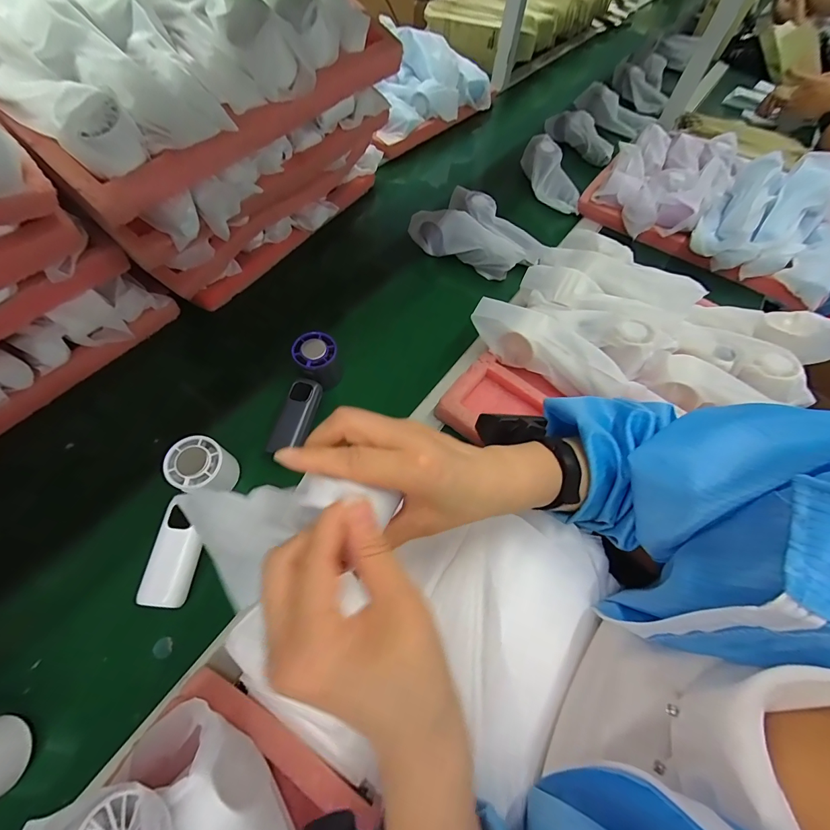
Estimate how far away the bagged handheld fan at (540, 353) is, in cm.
49.0
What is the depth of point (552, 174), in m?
0.742
